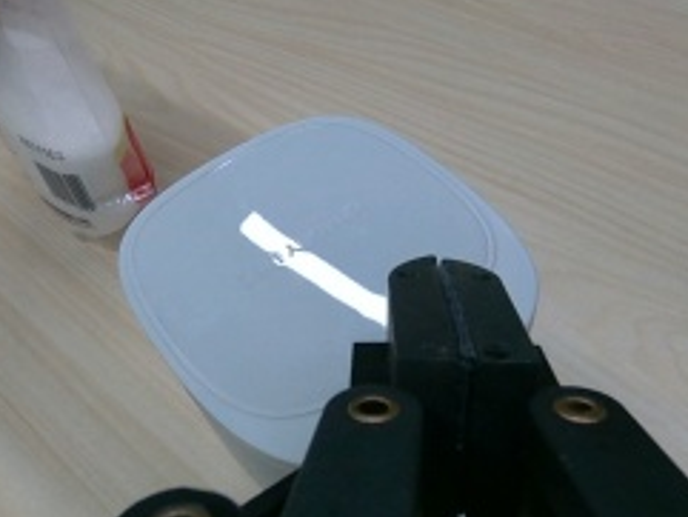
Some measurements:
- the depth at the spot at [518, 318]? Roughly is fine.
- 86 mm
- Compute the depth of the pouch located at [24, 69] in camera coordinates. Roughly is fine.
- 230 mm
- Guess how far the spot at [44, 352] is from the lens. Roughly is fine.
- 270 mm
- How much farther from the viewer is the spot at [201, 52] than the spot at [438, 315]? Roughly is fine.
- 311 mm
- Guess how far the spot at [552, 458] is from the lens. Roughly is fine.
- 63 mm
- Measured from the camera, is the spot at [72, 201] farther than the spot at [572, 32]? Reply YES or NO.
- NO
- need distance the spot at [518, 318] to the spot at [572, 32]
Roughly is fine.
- 334 mm
